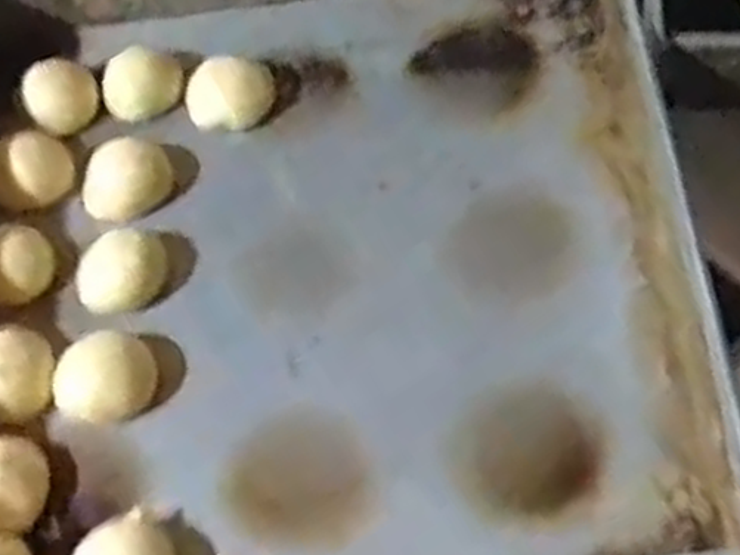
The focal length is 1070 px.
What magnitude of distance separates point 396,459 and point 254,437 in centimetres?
7.5

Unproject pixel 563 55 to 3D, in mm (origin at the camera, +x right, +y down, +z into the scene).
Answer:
(120, -138, 661)

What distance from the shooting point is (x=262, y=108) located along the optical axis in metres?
0.660

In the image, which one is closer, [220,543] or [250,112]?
[220,543]

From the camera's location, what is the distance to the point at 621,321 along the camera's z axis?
0.574 m

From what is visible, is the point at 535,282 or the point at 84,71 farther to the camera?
the point at 84,71

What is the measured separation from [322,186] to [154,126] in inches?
4.56

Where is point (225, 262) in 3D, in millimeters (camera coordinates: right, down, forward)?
(-84, -9, 623)

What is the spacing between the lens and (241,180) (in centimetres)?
65.1

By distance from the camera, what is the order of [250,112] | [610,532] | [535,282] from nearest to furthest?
[610,532]
[535,282]
[250,112]

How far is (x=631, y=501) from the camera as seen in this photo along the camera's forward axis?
1.729 ft

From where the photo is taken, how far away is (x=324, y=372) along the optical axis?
0.574 meters

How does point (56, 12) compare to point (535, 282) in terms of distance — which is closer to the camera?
point (535, 282)

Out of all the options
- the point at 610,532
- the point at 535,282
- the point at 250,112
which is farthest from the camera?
the point at 250,112

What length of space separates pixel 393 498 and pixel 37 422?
0.197 meters

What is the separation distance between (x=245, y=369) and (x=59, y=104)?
0.707ft

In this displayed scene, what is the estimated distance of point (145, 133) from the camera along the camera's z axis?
2.173ft

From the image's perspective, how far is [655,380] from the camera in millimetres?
555

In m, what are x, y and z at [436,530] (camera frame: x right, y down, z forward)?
(0.033, 0.124, 0.529)

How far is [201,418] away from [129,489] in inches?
2.01

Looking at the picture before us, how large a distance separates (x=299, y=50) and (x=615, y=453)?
0.339 metres

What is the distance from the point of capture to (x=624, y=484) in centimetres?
53.1

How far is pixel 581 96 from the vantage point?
2.108 feet
